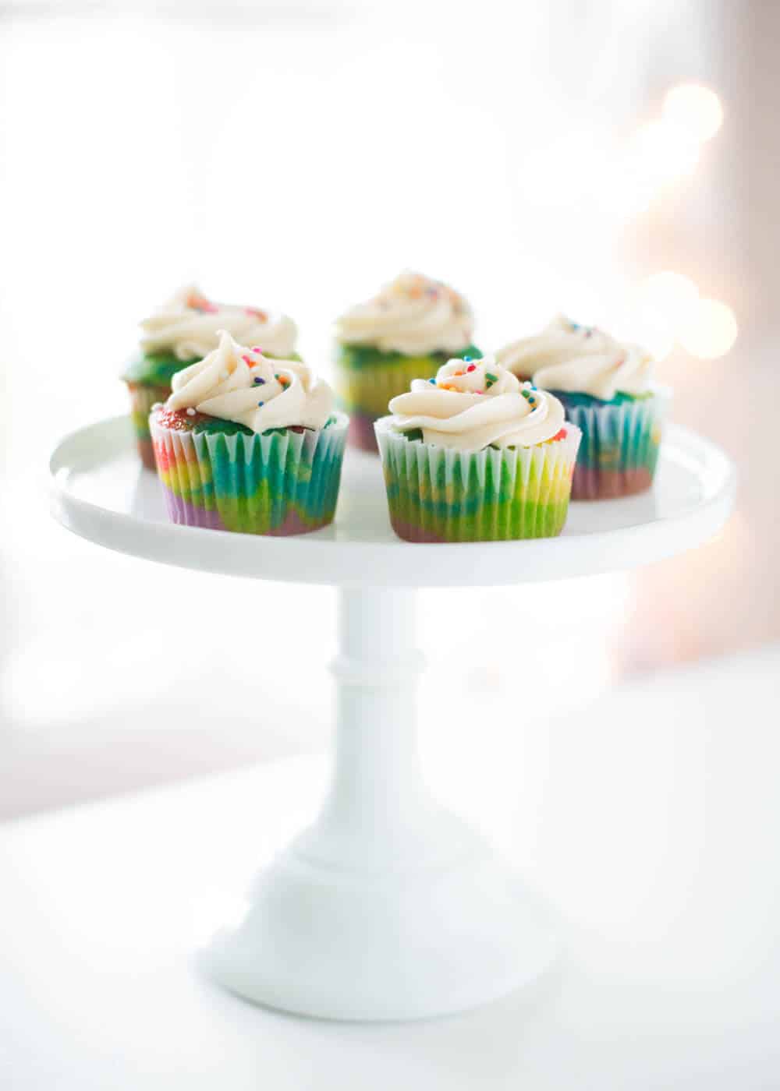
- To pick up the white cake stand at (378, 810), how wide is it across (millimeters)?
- Approximately 248 millimeters.
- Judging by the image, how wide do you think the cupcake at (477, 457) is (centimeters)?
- Approximately 6.7 centimeters.
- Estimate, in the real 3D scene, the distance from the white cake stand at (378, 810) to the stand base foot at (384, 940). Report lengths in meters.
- Approximately 0.050 meters.
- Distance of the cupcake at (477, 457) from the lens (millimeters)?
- Approximately 688 millimeters.
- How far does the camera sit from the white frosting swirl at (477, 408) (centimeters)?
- Approximately 68.5 centimeters.
